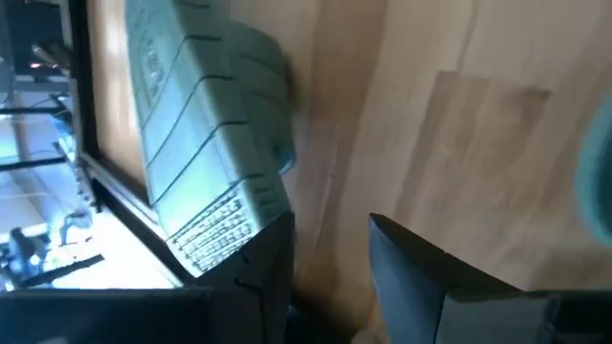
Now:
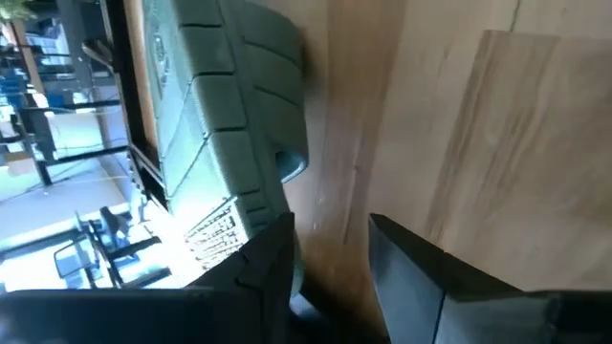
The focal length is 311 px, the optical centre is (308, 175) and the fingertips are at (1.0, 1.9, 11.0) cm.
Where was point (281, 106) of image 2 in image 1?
[274, 110]
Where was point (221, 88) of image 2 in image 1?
[226, 89]
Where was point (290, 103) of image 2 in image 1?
[280, 110]
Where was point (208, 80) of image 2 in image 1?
[215, 82]
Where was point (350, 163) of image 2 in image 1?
[326, 173]
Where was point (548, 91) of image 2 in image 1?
[483, 118]
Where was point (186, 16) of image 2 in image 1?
[192, 30]
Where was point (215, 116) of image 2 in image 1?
[223, 111]
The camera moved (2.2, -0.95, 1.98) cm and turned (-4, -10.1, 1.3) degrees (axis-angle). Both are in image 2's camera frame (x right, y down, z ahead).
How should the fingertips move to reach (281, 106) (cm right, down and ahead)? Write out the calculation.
In image 1: (274, 110)
Lens distortion: small
Corrected for the turn = (274, 110) rotated by (4, 10.1, -1.3) degrees = (327, 87)
Disparity in x = 327 − 281 = 46 px
Pixels from centre = 327 − 308 = 19 px
Depth = (focal length × move right − pixels from centre × move ahead) / disparity = (311 × 2.2 − 19 × 1.98) / 46 = (684.2 − 37.62) / 46 = 646.58 / 46 = 14.1 cm
Right of the camera = (x − centre x) × depth / focal length = (281 − 308) × 14.1 / 311 = -1.2 cm
Down from the camera = (y − centre y) × depth / focal length = (106 − 175) × 14.1 / 311 = -3.1 cm
Offset = (right, down, depth) − fingertips = (-1.2, -3.1, 14.1) − (1.0, 1.9, 11.0) = (-2.2, -5.0, 3.1) cm
Would closing now pinch that exact spot? no
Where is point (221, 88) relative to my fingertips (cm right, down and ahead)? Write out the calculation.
In image 1: (226, 89)
Lens distortion: small
Corrected for the turn = (226, 89) rotated by (4, 10.1, -1.3) degrees = (279, 69)
Disparity in x = 279 − 221 = 58 px
Pixels from centre = 279 − 308 = -29 px
Depth = (focal length × move right − pixels from centre × move ahead) / disparity = (311 × 2.2 − (-29) × 1.98) / 58 = (684.2 − (-57.42)) / 58 = 741.62 / 58 = 12.8 cm
Right of the camera = (x − centre x) × depth / focal length = (221 − 308) × 12.8 / 311 = -3.6 cm
Down from the camera = (y − centre y) × depth / focal length = (88 − 175) × 12.8 / 311 = -3.6 cm
Offset = (right, down, depth) − fingertips = (-3.6, -3.6, 12.8) − (1.0, 1.9, 11.0) = (-4.6, -5.5, 1.8) cm
Would closing now pinch that exact spot? no
